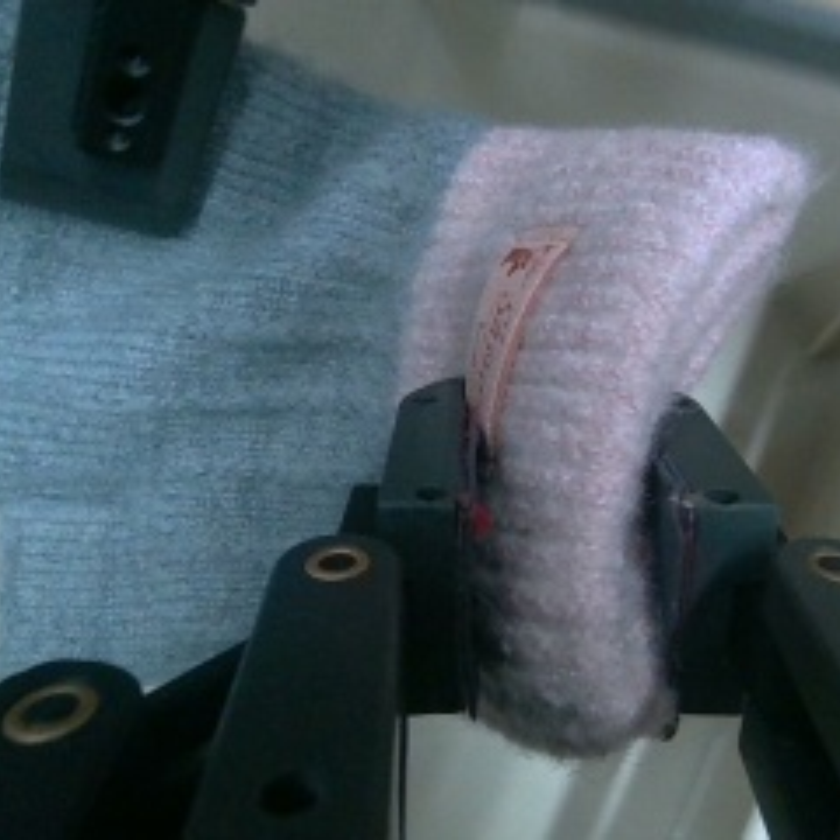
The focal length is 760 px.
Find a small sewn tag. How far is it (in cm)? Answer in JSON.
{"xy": [526, 267], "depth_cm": 9.8}
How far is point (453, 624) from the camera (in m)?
0.08
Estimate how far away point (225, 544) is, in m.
0.11
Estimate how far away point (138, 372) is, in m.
0.11
